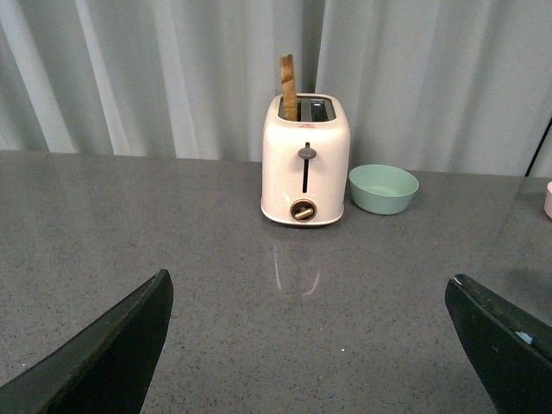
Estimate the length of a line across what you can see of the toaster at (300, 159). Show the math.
Actual size ≈ 12.4 cm
Opposite edges: (262, 158), (347, 161)
Apparent size = √((347 - 262)² + (161 - 158)²) = 85 px
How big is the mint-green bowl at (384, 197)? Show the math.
Actual size ≈ 11.2 cm
Opposite edges: (351, 189), (417, 189)
Apparent size = 417 - 351 = 66 px
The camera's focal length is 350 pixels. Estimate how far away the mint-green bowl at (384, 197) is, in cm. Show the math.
Depth = focal length · actual size / apparent size = 350 · 11.2 / 66 = 59.4 cm
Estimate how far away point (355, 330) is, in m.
0.388
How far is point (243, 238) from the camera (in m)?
0.532
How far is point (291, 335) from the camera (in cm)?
38.0
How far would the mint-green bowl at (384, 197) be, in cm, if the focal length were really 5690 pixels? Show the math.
Depth = focal length · actual size / apparent size = 5690 · 11.2 / 66 = 965.6 cm
